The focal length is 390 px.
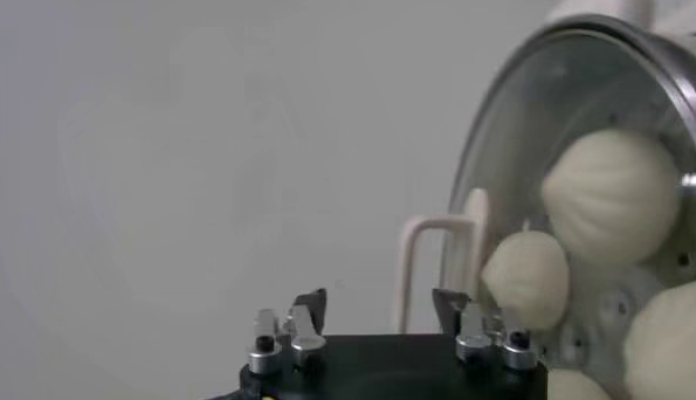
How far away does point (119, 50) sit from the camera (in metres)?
0.54

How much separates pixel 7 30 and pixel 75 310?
391 mm

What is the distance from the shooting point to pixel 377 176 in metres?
0.54

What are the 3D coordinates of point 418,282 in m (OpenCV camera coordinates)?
(0.100, 0.117, 0.539)

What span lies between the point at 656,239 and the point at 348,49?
0.45 m

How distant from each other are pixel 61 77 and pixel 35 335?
14.09 inches

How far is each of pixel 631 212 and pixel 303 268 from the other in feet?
1.37

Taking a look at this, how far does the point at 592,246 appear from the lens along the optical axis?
20.4 centimetres

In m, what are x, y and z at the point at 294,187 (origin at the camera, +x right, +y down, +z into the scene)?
(-0.074, -0.017, 0.538)

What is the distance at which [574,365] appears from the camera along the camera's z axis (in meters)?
0.26

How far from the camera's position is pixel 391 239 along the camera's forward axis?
0.54 metres

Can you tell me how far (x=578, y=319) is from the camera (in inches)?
10.28

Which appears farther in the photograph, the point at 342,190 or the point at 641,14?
the point at 342,190

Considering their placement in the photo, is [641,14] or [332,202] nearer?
[641,14]

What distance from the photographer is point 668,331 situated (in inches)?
5.57

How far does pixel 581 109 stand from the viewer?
26.5 centimetres

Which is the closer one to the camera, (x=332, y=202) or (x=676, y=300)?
(x=676, y=300)

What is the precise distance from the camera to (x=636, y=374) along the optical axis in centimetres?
14.8

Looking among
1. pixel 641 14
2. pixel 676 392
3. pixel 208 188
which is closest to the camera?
pixel 676 392

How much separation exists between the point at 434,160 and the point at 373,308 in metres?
0.23

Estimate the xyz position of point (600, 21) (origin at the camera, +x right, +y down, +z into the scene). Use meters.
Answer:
(0.109, -0.077, 0.163)

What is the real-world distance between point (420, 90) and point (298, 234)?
263mm

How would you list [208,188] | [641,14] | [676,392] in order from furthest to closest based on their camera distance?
[208,188] → [641,14] → [676,392]
